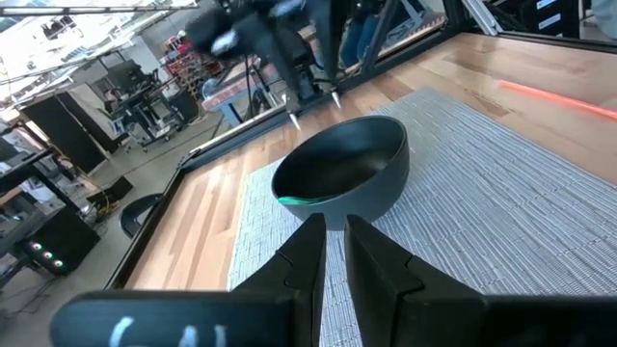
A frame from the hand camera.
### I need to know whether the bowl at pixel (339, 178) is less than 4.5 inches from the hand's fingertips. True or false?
False.

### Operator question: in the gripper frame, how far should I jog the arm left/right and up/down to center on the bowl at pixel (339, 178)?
Right 1.0 inches, down 3.1 inches.

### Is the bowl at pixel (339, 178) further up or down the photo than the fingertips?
Up.

